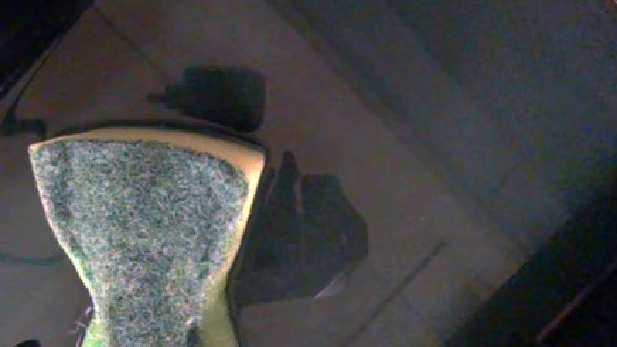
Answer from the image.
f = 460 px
Under 6.2 cm from the camera, the spot at <341, 98>?
Answer:
No
Find the distance between the tray floor at pixel <405, 186> and the camera. In centimetres, please. Use a full sentence.
Answer:
The estimated depth of the tray floor at pixel <405, 186> from the camera is 14.3 cm.
How far is the spot at <586, 115> from the tray floor at pixel <405, 186>? In centimetres, please. Use a full sentence.
Answer:
As the crow flies, the spot at <586, 115> to the tray floor at pixel <405, 186> is 6.3 cm.
Depth of the spot at <7, 150> from the viewer? In centimetres, please. Tell me briefly.
Answer:
The depth at the spot at <7, 150> is 12.0 cm.
Which one is more distant from the lens: the spot at <187, 116> or the spot at <586, 115>? Use a full sentence.
Answer:
Ranking the spot at <187, 116> and the spot at <586, 115> by depth, the farther comes out as the spot at <586, 115>.
Depth to the spot at <95, 217>, please. In centimetres, please. Use a full sentence.
Answer:
From where the picture was taken, the spot at <95, 217> is about 10.6 cm away.
Would the spot at <220, 327> be more than 5 cm from the camera in this shot?
Answer:
Yes
What's the distance between the spot at <95, 217> and the spot at <7, 150>? In centimetres, please. Use a full sentence.
Answer:
The distance of the spot at <95, 217> from the spot at <7, 150> is about 3.8 cm.
